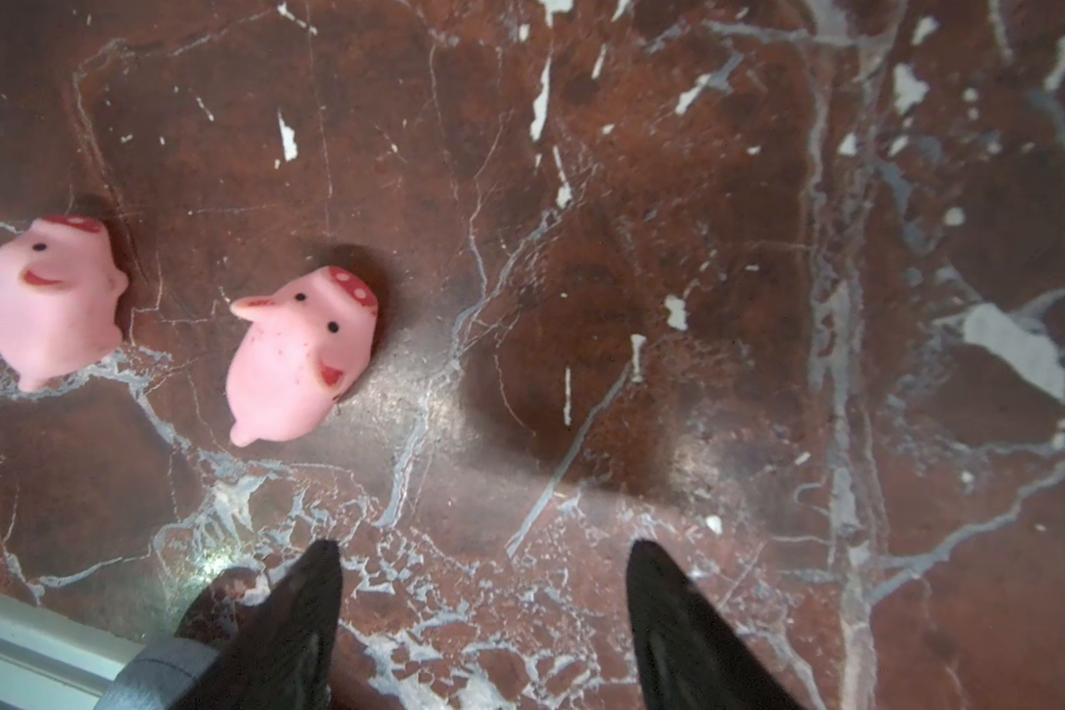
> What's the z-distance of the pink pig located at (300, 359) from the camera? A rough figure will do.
around 12 cm
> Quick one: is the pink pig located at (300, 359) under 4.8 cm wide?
yes
